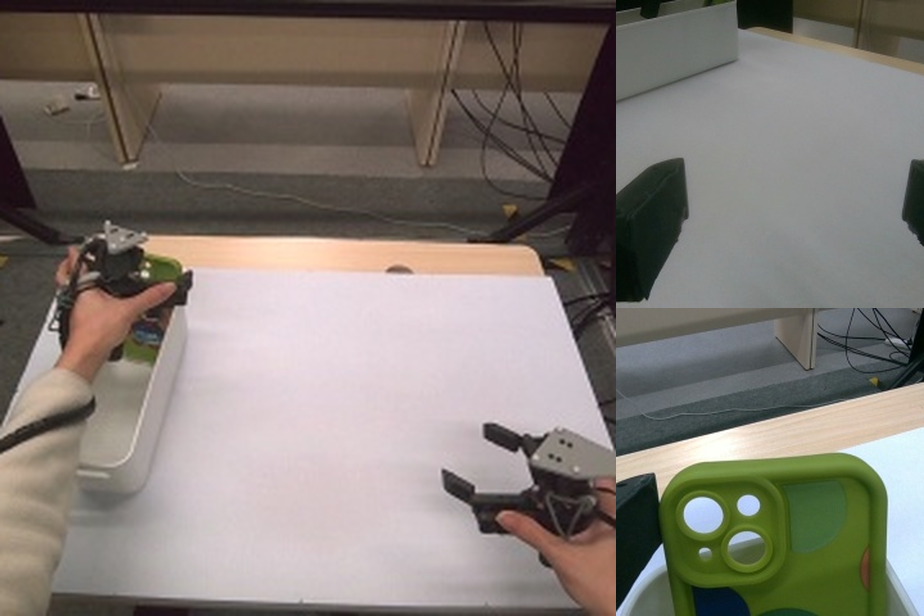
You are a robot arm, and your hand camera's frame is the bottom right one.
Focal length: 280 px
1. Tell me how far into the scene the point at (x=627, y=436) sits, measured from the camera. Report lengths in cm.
133.4 cm
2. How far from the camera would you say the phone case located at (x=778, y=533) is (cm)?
10.1 cm
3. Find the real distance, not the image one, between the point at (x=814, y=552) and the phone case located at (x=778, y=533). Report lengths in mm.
16 mm
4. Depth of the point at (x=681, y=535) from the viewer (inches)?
3.4 in
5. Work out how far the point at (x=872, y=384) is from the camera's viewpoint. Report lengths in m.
1.517 m
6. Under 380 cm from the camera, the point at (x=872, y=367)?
Yes
